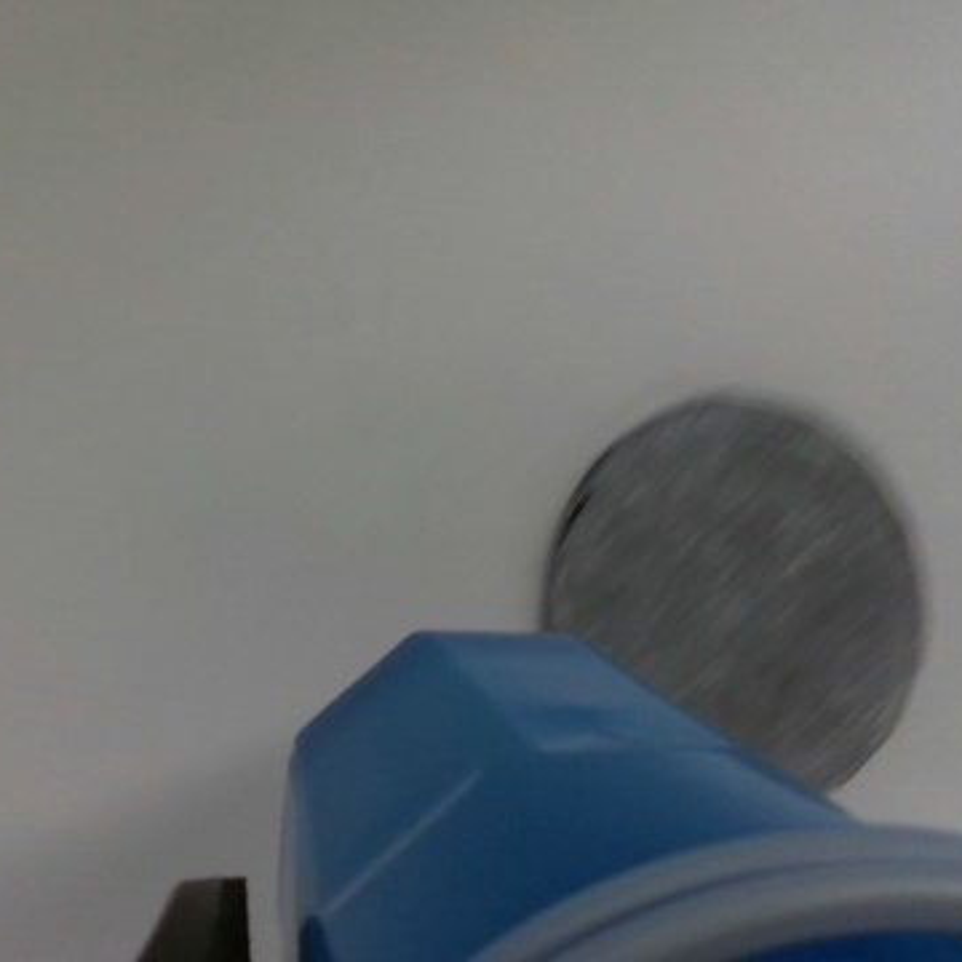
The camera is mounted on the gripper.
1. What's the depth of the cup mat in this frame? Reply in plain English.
It's about 26.8 centimeters away.
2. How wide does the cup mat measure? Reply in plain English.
Looks like 9.0 centimeters.
